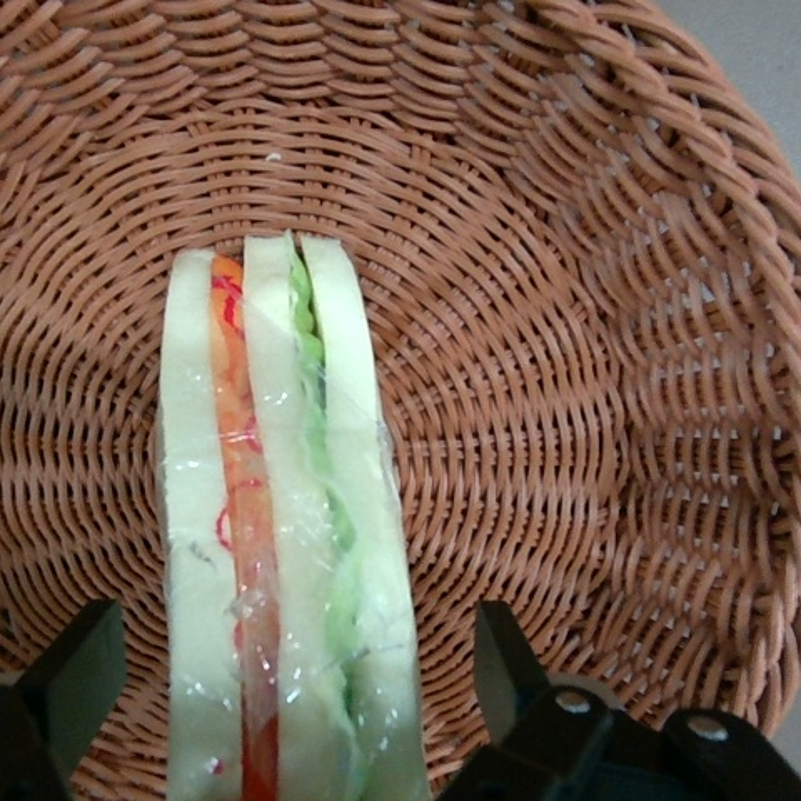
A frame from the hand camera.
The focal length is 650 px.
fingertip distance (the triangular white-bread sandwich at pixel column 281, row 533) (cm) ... 5
